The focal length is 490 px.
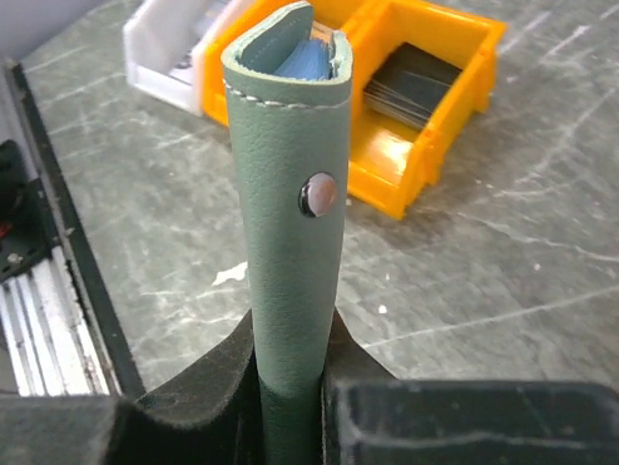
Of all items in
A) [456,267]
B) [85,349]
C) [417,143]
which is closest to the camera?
[417,143]

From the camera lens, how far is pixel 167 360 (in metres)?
0.459

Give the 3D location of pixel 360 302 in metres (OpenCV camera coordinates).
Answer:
(0.044, 0.061, 0.429)

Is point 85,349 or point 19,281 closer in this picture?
point 85,349

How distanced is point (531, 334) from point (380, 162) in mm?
207

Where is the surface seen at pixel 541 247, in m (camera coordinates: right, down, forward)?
(0.193, 0.012, 0.404)

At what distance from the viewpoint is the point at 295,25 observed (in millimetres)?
95

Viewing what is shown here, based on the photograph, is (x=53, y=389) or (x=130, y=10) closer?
(x=53, y=389)

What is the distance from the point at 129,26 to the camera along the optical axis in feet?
1.822

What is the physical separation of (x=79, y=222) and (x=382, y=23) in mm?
393

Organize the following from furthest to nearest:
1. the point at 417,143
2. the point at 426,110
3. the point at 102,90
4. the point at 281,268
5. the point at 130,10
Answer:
the point at 130,10 > the point at 102,90 > the point at 426,110 > the point at 417,143 > the point at 281,268

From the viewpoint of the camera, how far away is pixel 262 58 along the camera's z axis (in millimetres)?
84

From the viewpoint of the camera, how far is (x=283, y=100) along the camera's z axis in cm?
6.4

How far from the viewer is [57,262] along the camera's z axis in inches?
21.56

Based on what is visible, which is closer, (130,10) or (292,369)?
(292,369)

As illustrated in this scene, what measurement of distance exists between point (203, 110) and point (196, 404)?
19.66 inches

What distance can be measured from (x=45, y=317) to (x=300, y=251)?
21.01 inches

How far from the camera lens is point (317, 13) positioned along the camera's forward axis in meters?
0.545

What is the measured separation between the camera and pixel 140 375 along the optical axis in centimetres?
46.1

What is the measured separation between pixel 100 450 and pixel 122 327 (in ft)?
1.617

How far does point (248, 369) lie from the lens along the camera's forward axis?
0.309ft

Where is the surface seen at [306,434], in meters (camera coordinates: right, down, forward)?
(-0.001, 0.038, 0.091)

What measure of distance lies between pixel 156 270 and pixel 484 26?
38.2cm
